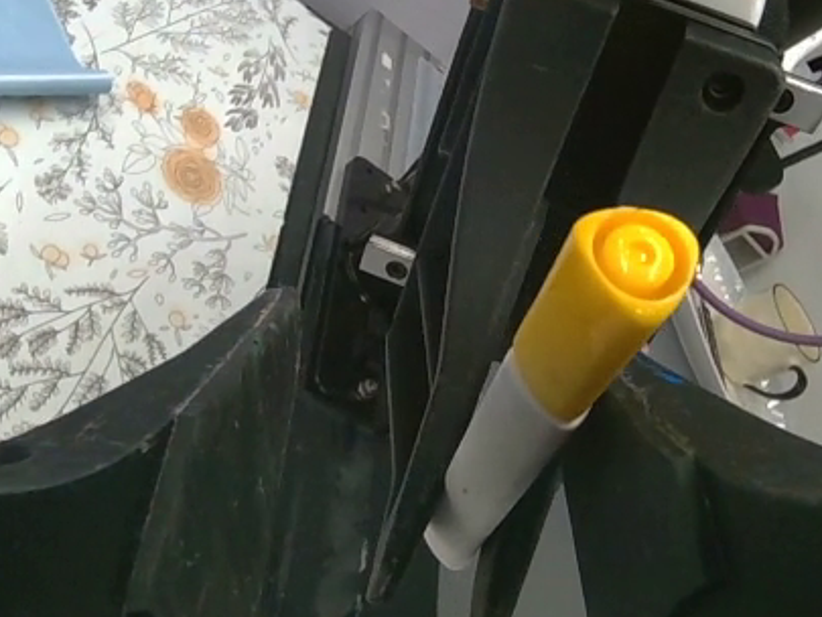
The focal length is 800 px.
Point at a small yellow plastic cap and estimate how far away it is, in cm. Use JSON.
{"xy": [620, 277], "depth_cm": 7.2}
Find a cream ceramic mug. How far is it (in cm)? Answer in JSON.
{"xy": [751, 362], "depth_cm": 82.6}
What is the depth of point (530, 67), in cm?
15.7
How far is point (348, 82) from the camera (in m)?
0.639
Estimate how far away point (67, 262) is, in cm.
38.2
